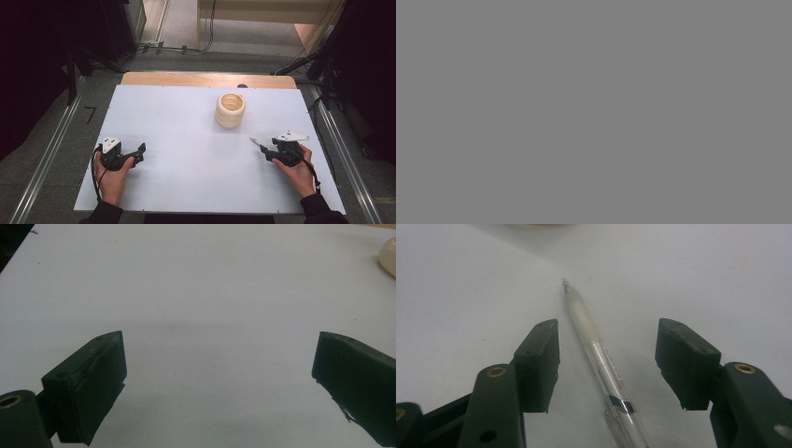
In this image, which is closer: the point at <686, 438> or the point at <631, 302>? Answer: point at <686, 438>
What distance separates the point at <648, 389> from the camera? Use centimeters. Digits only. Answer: 12.1
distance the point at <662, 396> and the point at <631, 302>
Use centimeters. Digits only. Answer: 6.9
